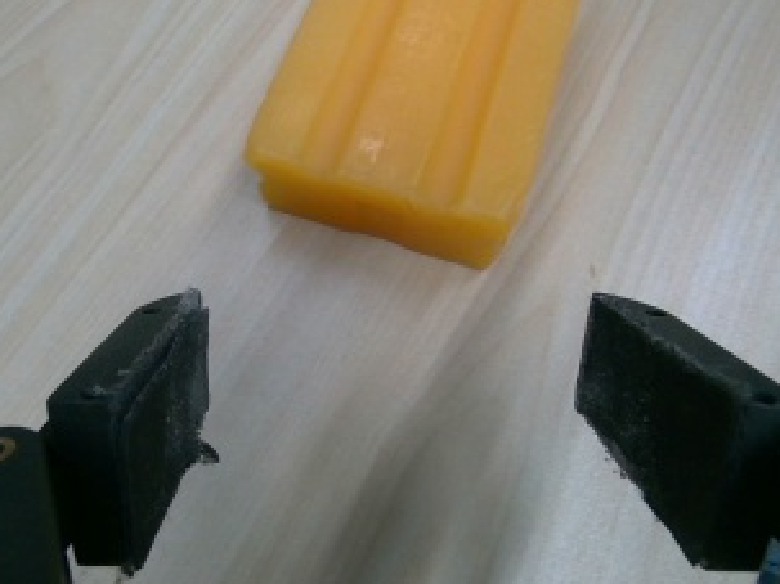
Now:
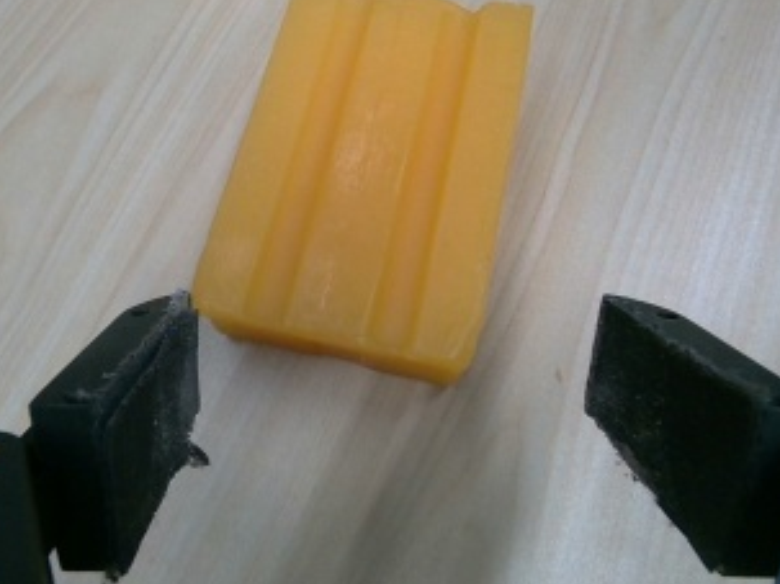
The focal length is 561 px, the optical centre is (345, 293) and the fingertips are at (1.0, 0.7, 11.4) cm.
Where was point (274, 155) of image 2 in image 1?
[337, 25]
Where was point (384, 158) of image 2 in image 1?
[446, 35]
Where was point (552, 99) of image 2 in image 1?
[602, 23]
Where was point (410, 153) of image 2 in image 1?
[471, 33]
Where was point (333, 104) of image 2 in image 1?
out of view
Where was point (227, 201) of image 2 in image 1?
[289, 61]
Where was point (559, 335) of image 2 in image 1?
[595, 235]
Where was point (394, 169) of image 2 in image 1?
[455, 45]
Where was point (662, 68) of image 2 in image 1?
[715, 2]
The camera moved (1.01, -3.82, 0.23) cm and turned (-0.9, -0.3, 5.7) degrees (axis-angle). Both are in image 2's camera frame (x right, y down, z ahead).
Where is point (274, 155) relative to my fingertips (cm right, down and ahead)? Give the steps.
Match in image 1: (337, 25)
Lens distortion: small
With the camera's turn undone = (337, 25) rotated by (0.9, 0.3, -5.7) degrees = (313, 16)
Disparity in y = 16 − 155 = -139 px
Pixels from centre = 16 − 293 = -277 px
Depth = (focal length × move down − pixels from centre × move ahead) ÷ disparity = (561 × (-3.82) − (-277) × 0.23) ÷ (-139) = (-2143.02 − (-63.71)) ÷ (-139) = -2079.31 ÷ (-139) = 15.0 cm
Right of the camera = (x − centre x) × depth ÷ focal length = (274 − 345) × 15.0 ÷ 561 = -1.9 cm
Down from the camera = (y − centre y) × depth ÷ focal length = (155 − 293) × 15.0 ÷ 561 = -3.7 cm
From the fingertips = (right, down, depth) − fingertips = (-1.9, -3.7, 15.0) − (1.0, 0.7, 11.4) = (-2.9, -4.4, 3.6) cm
Between the fingers? no
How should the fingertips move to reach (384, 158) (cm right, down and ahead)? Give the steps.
Match in image 1: (446, 35)
Lens distortion: small
With the camera's turn undone = (446, 35) rotated by (0.9, 0.3, -5.7) degrees = (423, 15)
Disparity in y = 15 − 158 = -143 px
Pixels from centre = 15 − 293 = -278 px
Depth = (focal length × move down − pixels from centre × move ahead) ÷ disparity = (561 × (-3.82) − (-278) × 0.23) ÷ (-143) = (-2143.02 − (-63.94)) ÷ (-143) = -2079.08 ÷ (-143) = 14.5 cm
Right of the camera = (x − centre x) × depth ÷ focal length = (384 − 345) × 14.5 ÷ 561 = 1.0 cm
Down from the camera = (y − centre y) × depth ÷ focal length = (158 − 293) × 14.5 ÷ 561 = -3.5 cm
From the fingertips = (right, down, depth) − fingertips = (1.0, -3.5, 14.5) − (1.0, 0.7, 11.4) = (0.0, -4.2, 3.1) cm
Between the fingers? no
